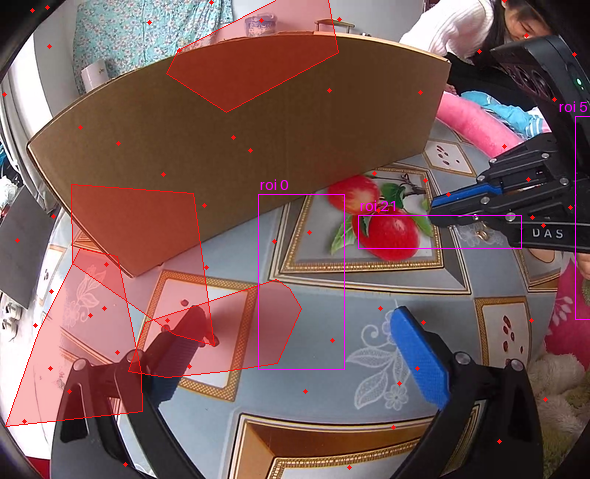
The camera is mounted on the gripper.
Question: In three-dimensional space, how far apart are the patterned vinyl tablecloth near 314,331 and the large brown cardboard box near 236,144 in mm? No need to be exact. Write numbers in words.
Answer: One hundred two millimetres.

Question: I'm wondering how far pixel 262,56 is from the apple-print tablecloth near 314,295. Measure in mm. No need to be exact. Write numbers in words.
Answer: One hundred twenty-one millimetres.

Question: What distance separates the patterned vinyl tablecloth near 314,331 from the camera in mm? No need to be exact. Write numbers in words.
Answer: One hundred ten millimetres.

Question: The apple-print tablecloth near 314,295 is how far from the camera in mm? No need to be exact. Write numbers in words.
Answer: One hundred twenty-two millimetres.

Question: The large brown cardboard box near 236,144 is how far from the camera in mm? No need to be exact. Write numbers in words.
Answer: One hundred two millimetres.

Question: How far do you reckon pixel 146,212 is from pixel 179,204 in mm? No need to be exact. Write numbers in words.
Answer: Nineteen millimetres.

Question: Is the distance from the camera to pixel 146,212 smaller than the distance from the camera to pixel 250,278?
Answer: Yep.

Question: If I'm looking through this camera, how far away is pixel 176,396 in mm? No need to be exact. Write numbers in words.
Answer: Eighty-eight millimetres.

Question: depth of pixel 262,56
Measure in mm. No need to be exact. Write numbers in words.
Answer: Seventy millimetres.

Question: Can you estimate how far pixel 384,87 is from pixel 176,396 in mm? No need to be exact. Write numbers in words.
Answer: Two hundred twenty-one millimetres.

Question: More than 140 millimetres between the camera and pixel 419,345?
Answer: Nope.

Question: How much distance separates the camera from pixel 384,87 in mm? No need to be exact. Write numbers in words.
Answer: One hundred thirteen millimetres.

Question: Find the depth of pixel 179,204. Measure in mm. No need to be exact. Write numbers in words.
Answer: One hundred ten millimetres.

